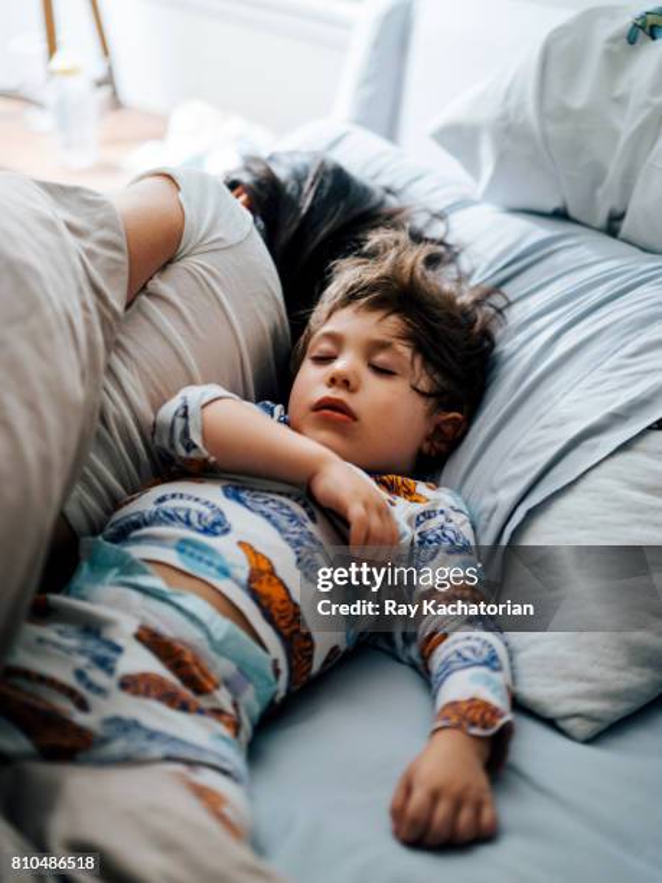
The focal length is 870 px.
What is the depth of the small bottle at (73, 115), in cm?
236.7
